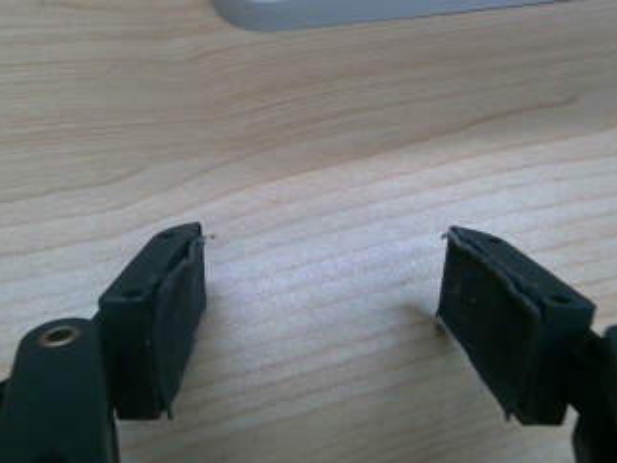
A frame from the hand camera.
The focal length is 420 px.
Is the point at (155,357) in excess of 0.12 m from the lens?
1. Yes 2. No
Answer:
2
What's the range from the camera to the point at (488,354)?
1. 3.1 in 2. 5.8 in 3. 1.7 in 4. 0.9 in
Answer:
1
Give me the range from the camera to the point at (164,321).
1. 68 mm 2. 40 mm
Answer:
1
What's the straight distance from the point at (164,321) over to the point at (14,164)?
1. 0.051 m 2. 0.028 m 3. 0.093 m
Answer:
3
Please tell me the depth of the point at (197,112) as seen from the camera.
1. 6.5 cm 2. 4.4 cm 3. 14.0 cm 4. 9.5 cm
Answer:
3
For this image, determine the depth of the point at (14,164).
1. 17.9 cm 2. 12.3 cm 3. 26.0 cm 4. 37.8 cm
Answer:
2
